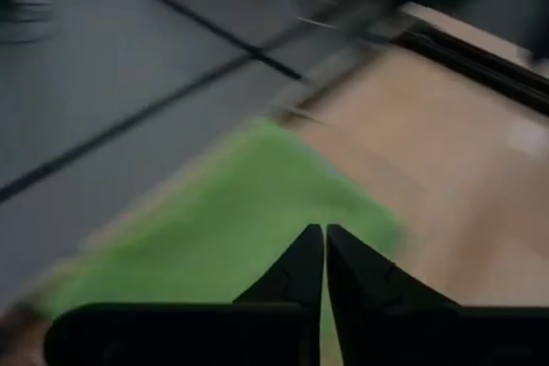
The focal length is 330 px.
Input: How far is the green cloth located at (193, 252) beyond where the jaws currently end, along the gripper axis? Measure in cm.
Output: 9.8 cm.
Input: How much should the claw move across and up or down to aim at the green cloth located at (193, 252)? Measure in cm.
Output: Left 8.3 cm, then down 6.3 cm.
